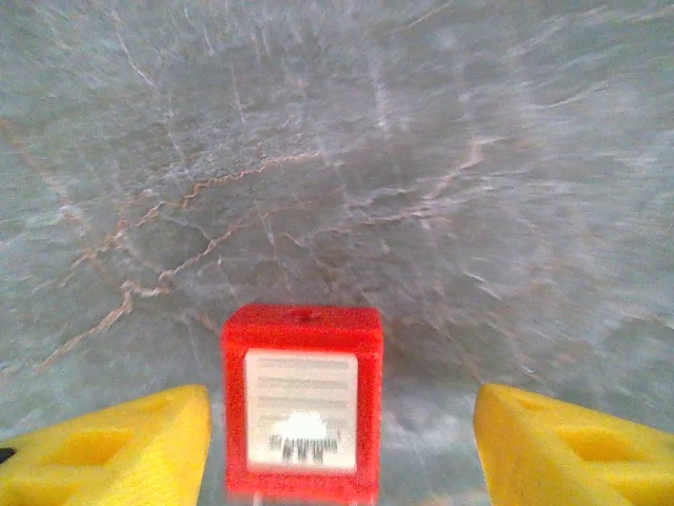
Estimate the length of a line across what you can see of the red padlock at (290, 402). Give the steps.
Physical size ≈ 3.8 cm
Opposite edges: (226, 402), (381, 404)
Size in pixels = sqrt((381 - 226)^2 + (404 - 402)^2) = 155 px
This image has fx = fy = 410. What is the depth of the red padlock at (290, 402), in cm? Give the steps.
Depth = focal length * physical size / size in pixels = 410 * 3.8 / 155 = 10.1 cm
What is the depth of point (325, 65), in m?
0.108
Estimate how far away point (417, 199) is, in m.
0.110
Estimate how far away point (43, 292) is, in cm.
12.2
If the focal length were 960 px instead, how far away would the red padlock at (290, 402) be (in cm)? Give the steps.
Depth = focal length * physical size / size in pixels = 960 * 3.8 / 155 = 23.5 cm
